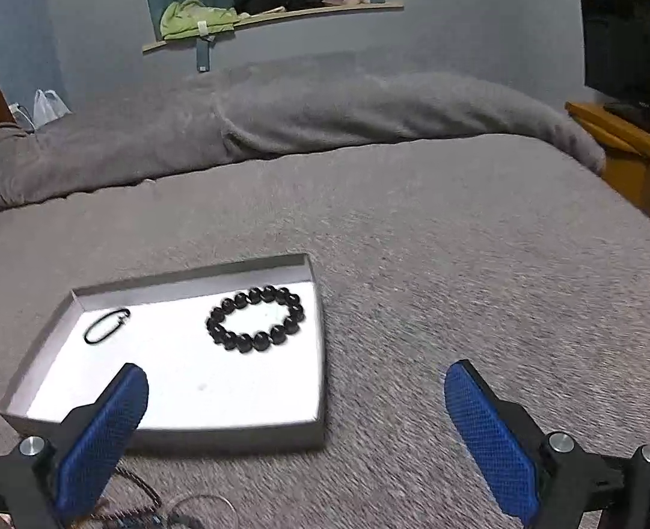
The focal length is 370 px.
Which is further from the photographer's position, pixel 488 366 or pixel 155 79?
pixel 155 79

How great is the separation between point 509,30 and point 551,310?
2.452m

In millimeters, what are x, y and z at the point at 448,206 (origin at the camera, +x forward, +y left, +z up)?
(466, -164, 76)

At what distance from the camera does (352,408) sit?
249 millimetres

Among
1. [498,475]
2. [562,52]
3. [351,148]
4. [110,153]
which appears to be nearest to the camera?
[498,475]

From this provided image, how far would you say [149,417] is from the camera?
0.259 meters

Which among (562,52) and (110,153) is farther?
(562,52)

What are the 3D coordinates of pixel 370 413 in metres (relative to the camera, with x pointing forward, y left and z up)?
(0.243, -0.033, -0.103)

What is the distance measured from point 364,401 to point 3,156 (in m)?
1.353

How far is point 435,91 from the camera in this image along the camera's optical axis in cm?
67.5

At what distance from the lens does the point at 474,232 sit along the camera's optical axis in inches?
16.03

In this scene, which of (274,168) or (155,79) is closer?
(274,168)

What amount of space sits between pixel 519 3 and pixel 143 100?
7.461ft

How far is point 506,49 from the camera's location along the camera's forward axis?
193.5 cm

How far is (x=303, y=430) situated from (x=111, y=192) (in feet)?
2.452

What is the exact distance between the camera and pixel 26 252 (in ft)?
1.840

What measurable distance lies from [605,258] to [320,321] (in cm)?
32.3

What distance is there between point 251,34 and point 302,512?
233.3 cm

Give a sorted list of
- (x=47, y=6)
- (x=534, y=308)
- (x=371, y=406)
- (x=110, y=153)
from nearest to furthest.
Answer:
(x=371, y=406) → (x=534, y=308) → (x=110, y=153) → (x=47, y=6)

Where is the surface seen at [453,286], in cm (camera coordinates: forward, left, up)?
(33.8, -12.2, -2.0)

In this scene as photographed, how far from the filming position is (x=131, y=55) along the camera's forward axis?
72.86 inches

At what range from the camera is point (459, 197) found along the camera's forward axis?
483 millimetres

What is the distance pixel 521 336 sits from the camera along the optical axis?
0.270m
